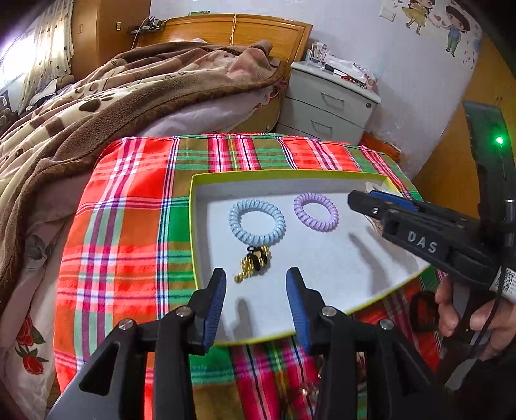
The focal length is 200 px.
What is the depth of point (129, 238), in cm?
16.2
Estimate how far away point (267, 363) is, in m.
0.123
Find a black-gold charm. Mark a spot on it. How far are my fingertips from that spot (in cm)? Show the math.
Where the fingertips would meet: pixel (254, 273), depth ≈ 13.1 cm
Black-gold charm: pixel (257, 258), depth ≈ 16.1 cm
Ahead = object depth - fingertip depth = 16.1 - 13.1 = 3.0 cm
Right of the fingertips ≈ 0.2 cm
Down from the fingertips ≈ -0.5 cm
Total distance = sqrt(ahead^2 + right^2 + down^2) = sqrt(3.0^2 + 0.2^2 + (-0.5)^2) = 3.0 cm
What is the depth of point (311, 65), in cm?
63.4
